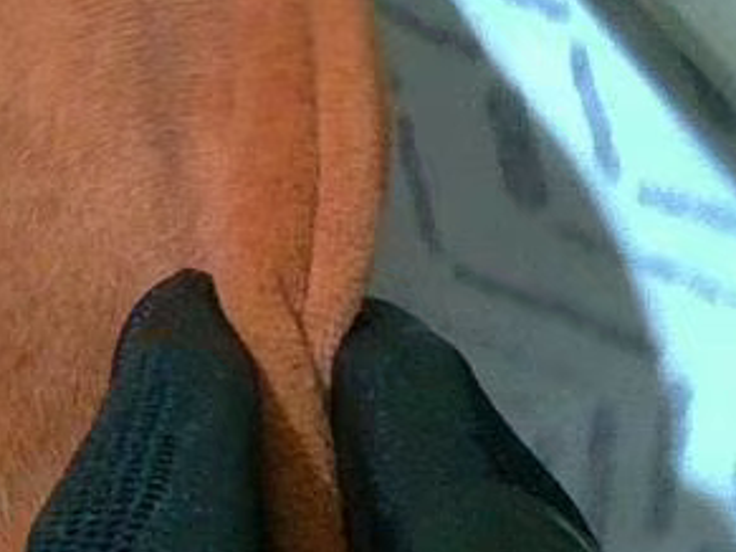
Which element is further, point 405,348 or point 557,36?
point 557,36

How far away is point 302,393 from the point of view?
0.084 meters

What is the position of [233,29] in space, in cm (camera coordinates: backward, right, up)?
(-11.7, -1.6, 2.9)

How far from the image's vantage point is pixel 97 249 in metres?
0.109

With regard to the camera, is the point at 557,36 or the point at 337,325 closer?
the point at 337,325

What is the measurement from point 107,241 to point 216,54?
0.083 feet

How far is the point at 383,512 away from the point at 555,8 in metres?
0.094

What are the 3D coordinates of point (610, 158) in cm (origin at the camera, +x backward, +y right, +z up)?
(-14.0, 3.1, 1.5)

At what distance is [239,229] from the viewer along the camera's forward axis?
0.101 metres

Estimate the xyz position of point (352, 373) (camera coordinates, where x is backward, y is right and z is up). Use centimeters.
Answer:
(-8.4, -0.1, -0.8)

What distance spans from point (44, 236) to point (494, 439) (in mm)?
59

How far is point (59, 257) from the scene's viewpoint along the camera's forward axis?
110 millimetres

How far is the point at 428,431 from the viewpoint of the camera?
2.98 inches

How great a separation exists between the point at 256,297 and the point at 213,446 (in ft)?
0.078

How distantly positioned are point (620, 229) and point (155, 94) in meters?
0.062

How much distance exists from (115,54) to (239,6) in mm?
16

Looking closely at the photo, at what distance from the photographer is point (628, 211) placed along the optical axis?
0.454ft

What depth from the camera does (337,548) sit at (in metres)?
0.077

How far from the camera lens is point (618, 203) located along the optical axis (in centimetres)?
13.8

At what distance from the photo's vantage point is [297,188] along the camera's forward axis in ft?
0.339
